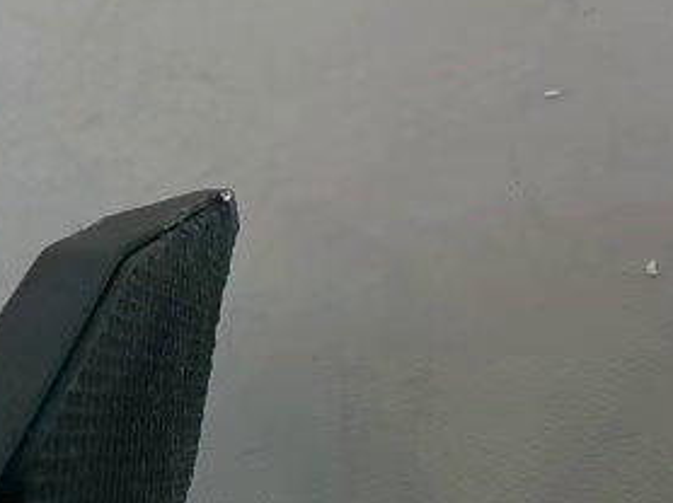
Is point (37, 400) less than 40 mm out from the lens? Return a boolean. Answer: false
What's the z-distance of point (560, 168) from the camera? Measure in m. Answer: 0.115
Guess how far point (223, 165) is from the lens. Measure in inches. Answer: 5.1
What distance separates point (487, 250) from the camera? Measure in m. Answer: 0.110
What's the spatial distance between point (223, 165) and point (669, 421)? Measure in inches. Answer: 2.6
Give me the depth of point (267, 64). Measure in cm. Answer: 13.9
